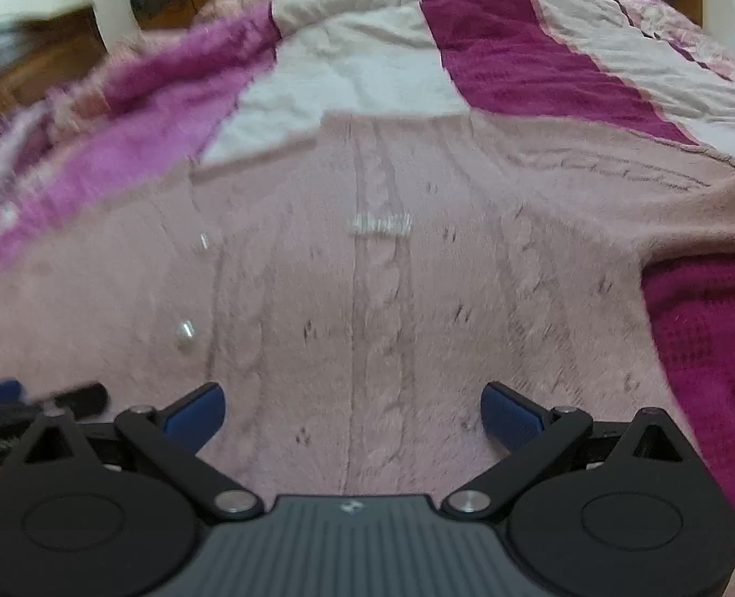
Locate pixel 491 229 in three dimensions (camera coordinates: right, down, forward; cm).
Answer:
(6.4, -3.5, 19.8)

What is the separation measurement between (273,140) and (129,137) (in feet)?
1.122

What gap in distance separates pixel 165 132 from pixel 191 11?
2.135m

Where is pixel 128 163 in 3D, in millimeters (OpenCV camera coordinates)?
(-316, -178, 441)

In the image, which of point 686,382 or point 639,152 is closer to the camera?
point 686,382

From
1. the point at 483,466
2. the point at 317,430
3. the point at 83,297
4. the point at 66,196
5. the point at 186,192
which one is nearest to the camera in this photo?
the point at 483,466

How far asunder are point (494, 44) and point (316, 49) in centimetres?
28.7

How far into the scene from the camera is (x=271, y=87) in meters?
0.485

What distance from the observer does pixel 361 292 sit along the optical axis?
0.623 ft

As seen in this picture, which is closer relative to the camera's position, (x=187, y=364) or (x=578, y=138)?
(x=187, y=364)

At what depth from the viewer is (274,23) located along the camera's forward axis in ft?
1.989

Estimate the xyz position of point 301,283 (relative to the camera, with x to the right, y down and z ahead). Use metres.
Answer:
(-0.033, -0.008, 0.201)

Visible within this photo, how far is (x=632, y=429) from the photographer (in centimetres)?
6.9

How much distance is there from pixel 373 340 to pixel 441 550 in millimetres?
130

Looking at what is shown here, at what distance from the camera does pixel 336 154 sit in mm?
299

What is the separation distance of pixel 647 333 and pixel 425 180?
0.537ft

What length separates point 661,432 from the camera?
0.066 m

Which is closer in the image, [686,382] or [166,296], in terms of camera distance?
[686,382]

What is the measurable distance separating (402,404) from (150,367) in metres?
0.136

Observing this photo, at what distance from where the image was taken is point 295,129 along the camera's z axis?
368 mm

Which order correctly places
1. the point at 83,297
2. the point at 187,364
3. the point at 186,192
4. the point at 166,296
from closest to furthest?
the point at 187,364
the point at 166,296
the point at 83,297
the point at 186,192

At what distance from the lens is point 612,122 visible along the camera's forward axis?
267 millimetres

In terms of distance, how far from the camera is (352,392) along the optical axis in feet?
0.533
